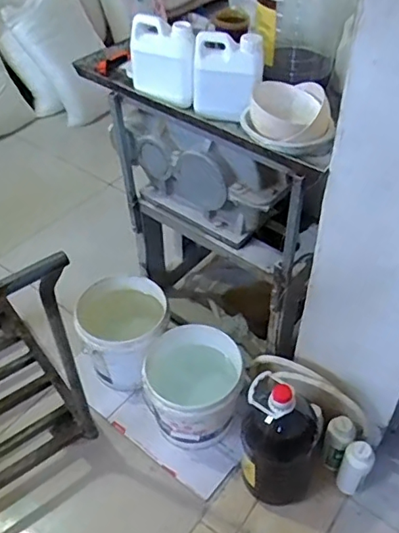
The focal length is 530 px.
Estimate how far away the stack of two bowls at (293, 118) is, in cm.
105.5
